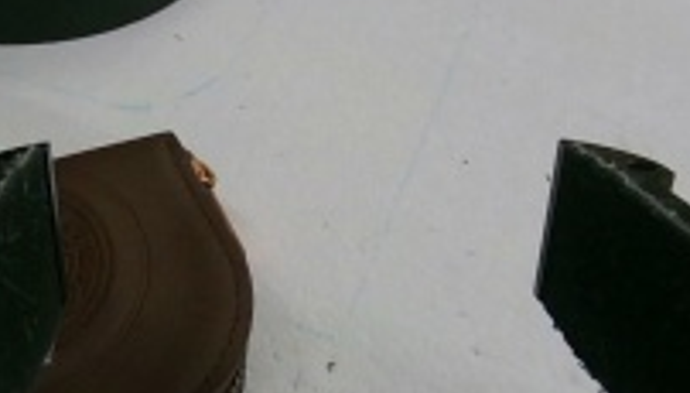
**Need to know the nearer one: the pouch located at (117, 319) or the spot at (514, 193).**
The pouch located at (117, 319).

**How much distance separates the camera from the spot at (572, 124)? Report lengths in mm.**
Roughly 262 mm.

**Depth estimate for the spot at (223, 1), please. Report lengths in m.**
Roughly 0.29 m.

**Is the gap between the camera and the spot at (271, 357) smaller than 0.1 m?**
No.

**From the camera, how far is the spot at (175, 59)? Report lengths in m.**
Roughly 0.26 m.

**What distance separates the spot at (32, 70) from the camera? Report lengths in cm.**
Roughly 24 cm.

